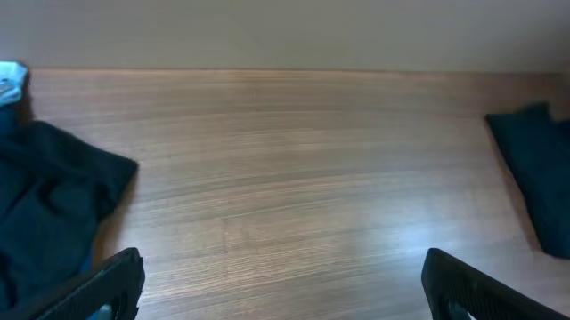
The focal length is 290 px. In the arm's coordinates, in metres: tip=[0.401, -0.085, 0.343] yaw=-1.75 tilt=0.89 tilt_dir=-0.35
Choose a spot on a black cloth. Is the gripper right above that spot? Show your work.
Black cloth: at (64, 179)
Spot straight below the gripper: (233, 281)
Offset right in the picture ≈ -0.226 m
Offset up in the picture ≈ 0.118 m
Picture right, in the arm's axes = (cos(yaw), sin(yaw)) = (cos(-1.75), sin(-1.75)) = (-0.178, -0.984)
Picture up, in the arm's axes = (-sin(yaw), cos(yaw)) = (0.984, -0.178)
Move = offset right × picture right + offset up × picture up = -0.226 × (-0.178, -0.984) + 0.118 × (0.984, -0.178) = (0.156, 0.201) m
New position = tip + move = (0.401, -0.085) + (0.156, 0.201) = (0.557, 0.116) m
Length of the move = √(0.156² + 0.201²) = 0.254 m
Lined up (within 0.02 m)? 0.254 ≥ 0.02, so no
